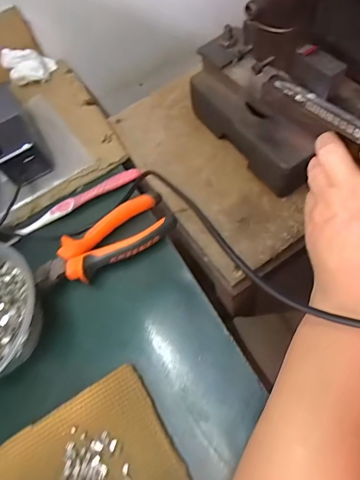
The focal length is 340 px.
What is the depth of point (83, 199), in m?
0.385
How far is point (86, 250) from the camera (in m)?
0.339
